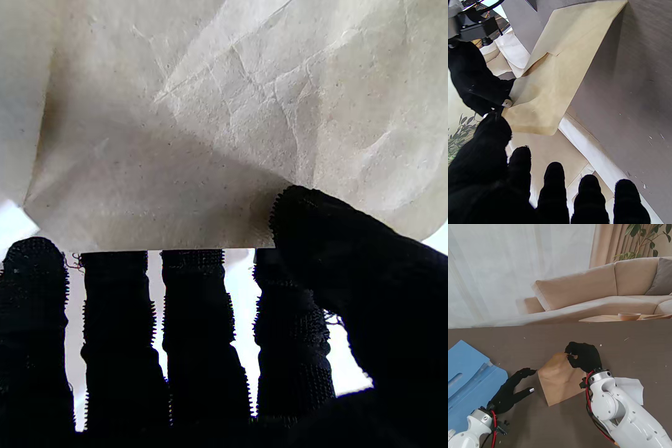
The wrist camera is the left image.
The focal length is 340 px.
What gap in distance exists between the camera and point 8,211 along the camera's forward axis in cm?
43.1

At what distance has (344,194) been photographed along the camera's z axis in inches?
4.51

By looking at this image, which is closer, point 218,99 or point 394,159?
point 218,99

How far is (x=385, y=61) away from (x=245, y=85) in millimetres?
49

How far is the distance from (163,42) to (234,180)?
0.126 feet

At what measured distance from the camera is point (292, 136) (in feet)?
0.323

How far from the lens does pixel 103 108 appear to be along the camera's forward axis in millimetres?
77

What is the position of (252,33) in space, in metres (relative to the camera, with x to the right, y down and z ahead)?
(0.007, -0.048, 0.085)

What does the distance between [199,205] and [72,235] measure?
0.034 meters

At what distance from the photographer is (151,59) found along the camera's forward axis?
7.7cm

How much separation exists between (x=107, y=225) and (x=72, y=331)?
420 mm

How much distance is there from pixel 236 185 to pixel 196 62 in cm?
3.3

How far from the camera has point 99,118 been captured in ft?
0.253

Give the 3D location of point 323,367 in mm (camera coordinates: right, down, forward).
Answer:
(29, 42, 102)

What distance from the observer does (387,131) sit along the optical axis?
0.115m

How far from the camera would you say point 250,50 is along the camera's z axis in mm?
86

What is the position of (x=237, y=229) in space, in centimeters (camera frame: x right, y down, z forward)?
(0.4, 0.2, 10.0)

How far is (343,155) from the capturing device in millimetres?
109

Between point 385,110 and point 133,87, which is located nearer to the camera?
point 133,87

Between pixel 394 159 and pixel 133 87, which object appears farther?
pixel 394 159

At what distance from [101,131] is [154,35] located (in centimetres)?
2.5
